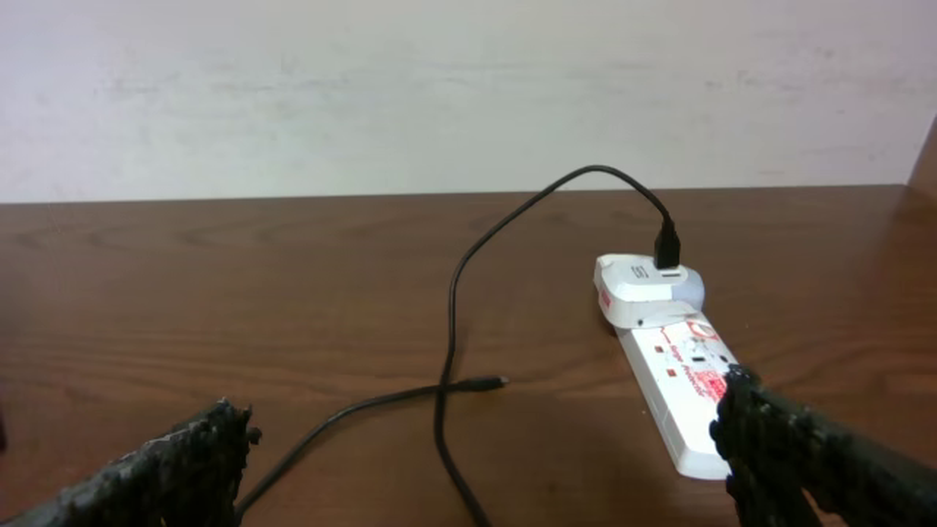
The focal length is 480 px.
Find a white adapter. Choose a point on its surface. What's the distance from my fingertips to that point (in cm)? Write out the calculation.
Where the fingertips would meet: at (463, 436), depth ~ 9.5 cm
White adapter: at (652, 297), depth ~ 32.2 cm
Forward = object depth - fingertip depth = 32.2 - 9.5 = 22.7 cm
Right of the fingertips ~ 12.8 cm
Down from the fingertips ~ -1.0 cm
Distance = sqrt(forward**2 + right**2 + down**2) = sqrt(22.7**2 + 12.8**2 + (-1.0)**2) = 26.1 cm
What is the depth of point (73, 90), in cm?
55.8
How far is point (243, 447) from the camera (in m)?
0.10
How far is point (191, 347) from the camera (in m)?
0.36
